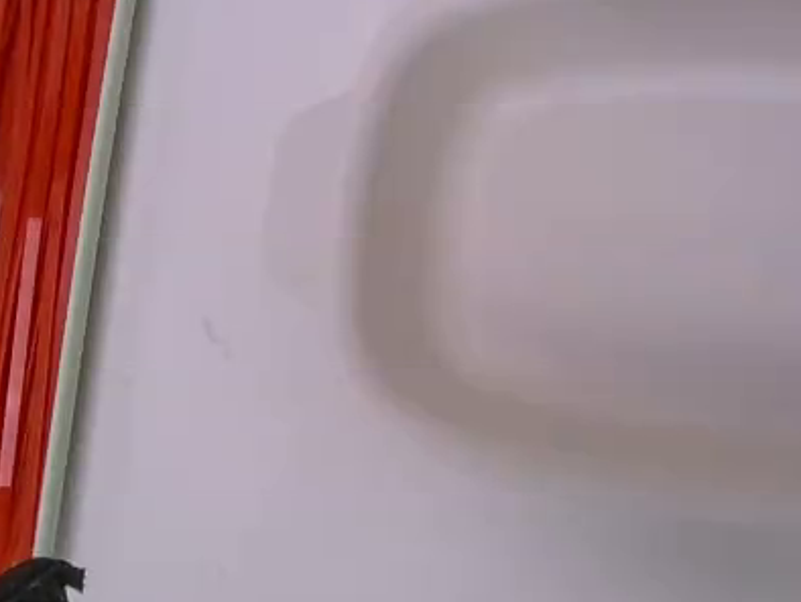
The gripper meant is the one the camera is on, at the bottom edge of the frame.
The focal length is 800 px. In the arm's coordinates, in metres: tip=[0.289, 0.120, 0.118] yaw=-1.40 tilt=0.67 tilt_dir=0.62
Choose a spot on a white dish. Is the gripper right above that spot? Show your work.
White dish: at (714, 218)
Going straight down, the gripper lands at: (626, 495)
Error right in the image ≈ 0.029 m
Error up in the image ≈ 0.080 m
Image right, in the arm's axes = (cos(yaw), sin(yaw)) = (cos(-1.40), sin(-1.40)) = (0.170, -0.985)
Image up, in the arm's axes = (-sin(yaw), cos(yaw)) = (0.985, 0.170)
Move = error right × image right + error up × image up = 0.029 × (0.170, -0.985) + 0.080 × (0.985, 0.170) = (0.084, -0.015) m
New position = tip + move = (0.289, 0.120) + (0.084, -0.015) = (0.373, 0.105) m
Distance to move = √(0.084² + (-0.015)²) = 0.085 m
Lined up (within 0.02 m)? 0.085 ≥ 0.02, so no
